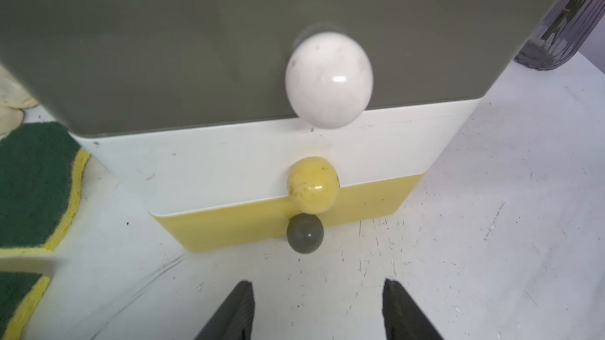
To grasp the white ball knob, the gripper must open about 28 millimetres.
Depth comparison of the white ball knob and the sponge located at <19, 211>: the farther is the sponge.
